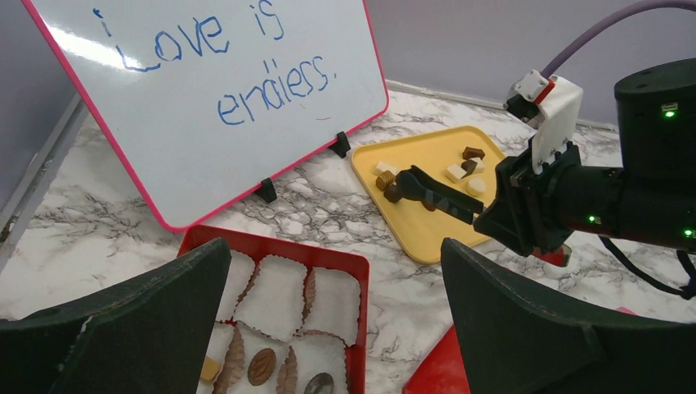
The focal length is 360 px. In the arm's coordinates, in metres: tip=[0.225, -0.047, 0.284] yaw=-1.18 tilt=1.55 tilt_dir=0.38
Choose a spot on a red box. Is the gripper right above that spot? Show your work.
Red box: at (257, 246)
Going straight down, the gripper lands at: (275, 381)
Offset right in the picture ≈ -0.038 m
Offset up in the picture ≈ 0.131 m
Picture right, in the arm's axes = (cos(yaw), sin(yaw)) = (cos(-1.18), sin(-1.18)) = (0.381, -0.925)
Picture up, in the arm's axes = (-sin(yaw), cos(yaw)) = (0.925, 0.381)
Move = offset right × picture right + offset up × picture up = -0.038 × (0.381, -0.925) + 0.131 × (0.925, 0.381) = (0.107, 0.085) m
Goal = tip + move = (0.225, -0.047) + (0.107, 0.085) = (0.332, 0.038) m
Distance to move = √(0.107² + 0.085²) = 0.137 m
Lined up (within 0.02 m)? 0.137 ≥ 0.02, so no
